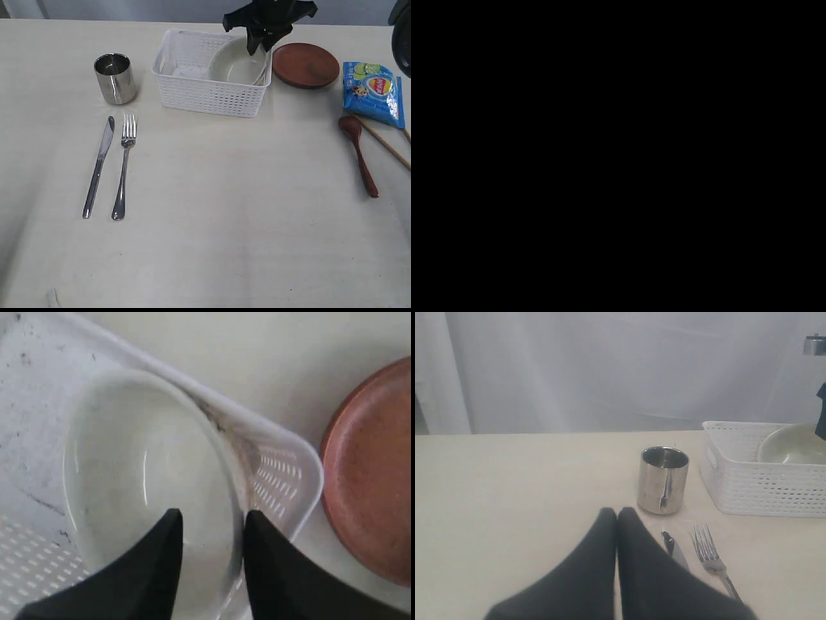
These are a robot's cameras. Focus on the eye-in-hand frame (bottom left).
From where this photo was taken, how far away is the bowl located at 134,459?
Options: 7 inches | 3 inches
7 inches
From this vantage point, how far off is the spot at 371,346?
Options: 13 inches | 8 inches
8 inches
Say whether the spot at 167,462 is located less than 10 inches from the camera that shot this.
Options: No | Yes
Yes
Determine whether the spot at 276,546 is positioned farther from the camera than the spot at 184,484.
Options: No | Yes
No
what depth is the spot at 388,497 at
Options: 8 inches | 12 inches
8 inches
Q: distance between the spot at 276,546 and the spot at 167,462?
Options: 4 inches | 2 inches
4 inches
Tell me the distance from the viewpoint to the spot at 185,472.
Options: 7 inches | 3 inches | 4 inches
7 inches
